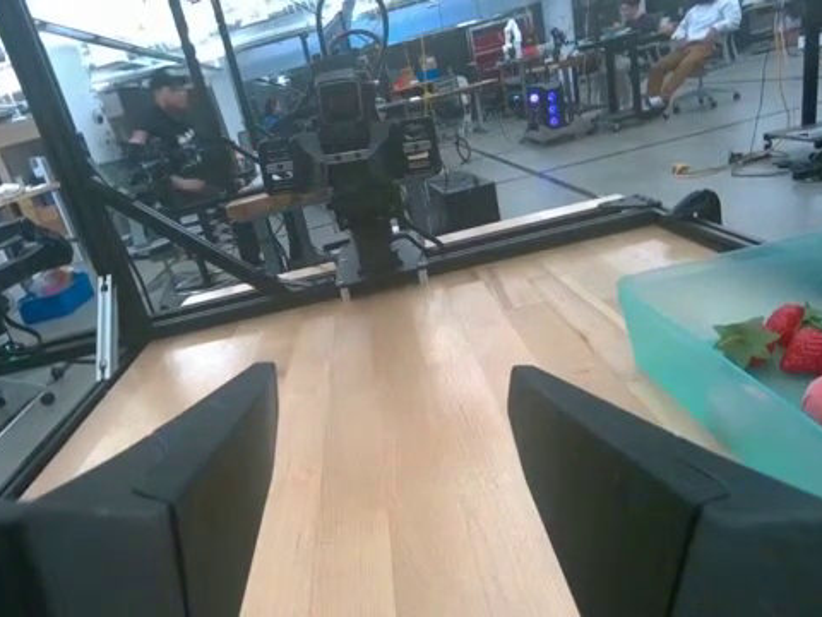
1. Tell me how far the end effector's fingertips are from the red strawberry at <805, 357>. Give it in cm. Answer in a sentence.
Distance from the claw tips to the red strawberry at <805, 357> is estimated at 39.0 centimeters.
